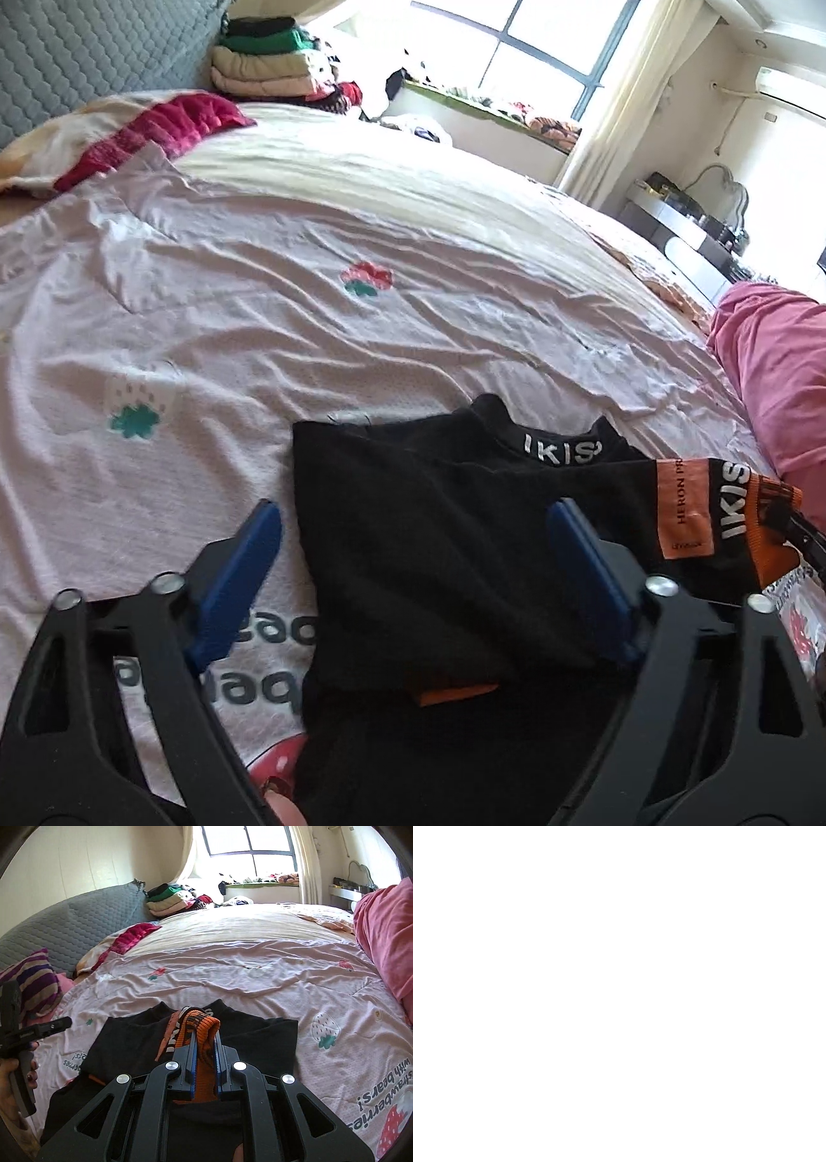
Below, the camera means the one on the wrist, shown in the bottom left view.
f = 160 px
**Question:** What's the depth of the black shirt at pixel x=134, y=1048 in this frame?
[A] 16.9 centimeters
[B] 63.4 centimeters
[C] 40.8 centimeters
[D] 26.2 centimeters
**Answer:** D

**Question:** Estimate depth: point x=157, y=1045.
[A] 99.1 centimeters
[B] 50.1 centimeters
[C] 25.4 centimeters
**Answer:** C

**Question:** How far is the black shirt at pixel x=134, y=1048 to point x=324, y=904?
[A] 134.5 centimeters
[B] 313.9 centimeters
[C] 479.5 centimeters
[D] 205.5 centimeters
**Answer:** B

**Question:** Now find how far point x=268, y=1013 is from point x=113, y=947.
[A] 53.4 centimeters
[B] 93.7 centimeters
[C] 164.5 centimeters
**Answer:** B

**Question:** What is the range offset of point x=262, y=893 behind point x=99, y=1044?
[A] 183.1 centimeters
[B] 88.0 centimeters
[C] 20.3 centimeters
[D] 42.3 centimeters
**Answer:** A

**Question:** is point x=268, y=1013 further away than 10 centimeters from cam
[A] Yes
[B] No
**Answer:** A

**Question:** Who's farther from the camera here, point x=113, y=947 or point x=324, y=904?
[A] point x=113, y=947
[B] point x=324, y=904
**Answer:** B

